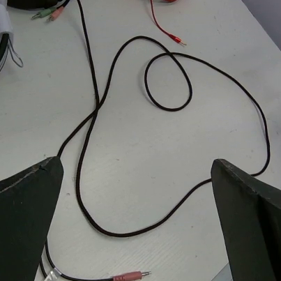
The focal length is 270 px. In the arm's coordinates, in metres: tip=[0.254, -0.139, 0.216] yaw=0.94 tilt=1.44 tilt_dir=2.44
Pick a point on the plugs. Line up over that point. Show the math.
Plugs: at (127, 277)
Spot straight below the gripper: (63, 231)
Error right in the image ≈ 0.078 m
Error up in the image ≈ -0.044 m
Image right, in the arm's axes = (cos(yaw), sin(yaw)) = (cos(0.94), sin(0.94)) = (0.590, 0.808)
Image up, in the arm's axes = (-sin(yaw), cos(yaw)) = (-0.808, 0.590)
Move = error right × image right + error up × image up = 0.078 × (0.590, 0.808) + (-0.044) × (-0.808, 0.590) = (0.082, 0.037) m
Goal = tip + move = (0.254, -0.139) + (0.082, 0.037) = (0.336, -0.102) m
Length of the move = √(0.082² + 0.037²) = 0.090 m
Lined up already (within 0.02 m)? 0.090 ≥ 0.02, so no
